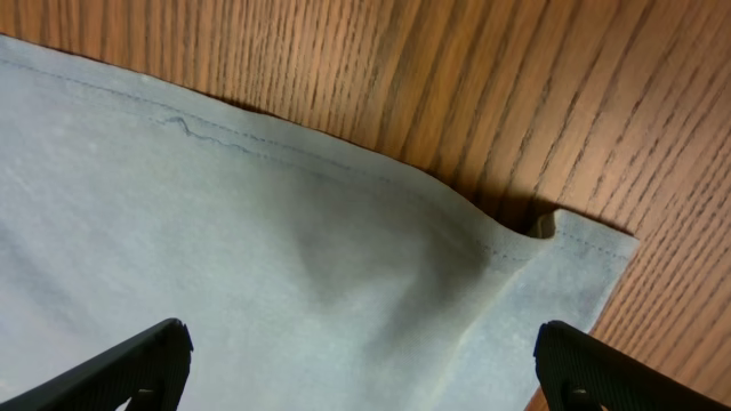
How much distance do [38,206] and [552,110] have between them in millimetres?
216

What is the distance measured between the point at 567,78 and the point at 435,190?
0.190 feet

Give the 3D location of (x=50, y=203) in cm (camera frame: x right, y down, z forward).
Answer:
(-13.8, 0.0, 16.3)

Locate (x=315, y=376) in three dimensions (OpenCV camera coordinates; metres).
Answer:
(-0.023, 0.086, 0.184)

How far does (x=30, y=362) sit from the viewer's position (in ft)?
0.66

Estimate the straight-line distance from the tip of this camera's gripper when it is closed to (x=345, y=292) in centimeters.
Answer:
7.0

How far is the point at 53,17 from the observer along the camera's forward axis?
134mm

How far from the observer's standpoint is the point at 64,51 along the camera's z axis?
13.9 cm

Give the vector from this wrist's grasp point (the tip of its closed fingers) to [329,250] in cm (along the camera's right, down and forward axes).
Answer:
(-1.4, -1.5, 6.2)

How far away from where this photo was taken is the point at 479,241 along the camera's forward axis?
144 mm

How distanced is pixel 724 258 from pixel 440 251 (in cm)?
10.8

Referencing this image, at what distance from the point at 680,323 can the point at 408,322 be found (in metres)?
0.11

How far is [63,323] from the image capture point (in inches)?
7.42

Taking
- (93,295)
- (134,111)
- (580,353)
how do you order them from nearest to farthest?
1. (580,353)
2. (134,111)
3. (93,295)

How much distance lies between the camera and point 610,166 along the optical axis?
0.437 feet

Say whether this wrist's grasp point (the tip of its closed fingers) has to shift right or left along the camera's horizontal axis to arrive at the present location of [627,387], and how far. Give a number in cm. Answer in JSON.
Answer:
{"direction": "right", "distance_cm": 4.6}

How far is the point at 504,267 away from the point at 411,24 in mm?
98

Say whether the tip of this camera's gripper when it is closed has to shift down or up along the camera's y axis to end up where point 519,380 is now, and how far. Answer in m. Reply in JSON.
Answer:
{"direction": "down", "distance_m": 0.048}

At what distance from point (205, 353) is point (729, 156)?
0.768 feet

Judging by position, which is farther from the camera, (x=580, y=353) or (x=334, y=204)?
(x=334, y=204)

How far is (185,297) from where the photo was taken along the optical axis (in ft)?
0.57

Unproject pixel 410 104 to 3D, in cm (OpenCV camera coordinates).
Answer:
(1.7, -3.6, 13.2)

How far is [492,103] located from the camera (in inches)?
5.09

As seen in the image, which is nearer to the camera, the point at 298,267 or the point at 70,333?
the point at 298,267

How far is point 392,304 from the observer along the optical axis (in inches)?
6.43

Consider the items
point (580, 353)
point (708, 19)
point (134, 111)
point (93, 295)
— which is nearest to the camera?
point (580, 353)
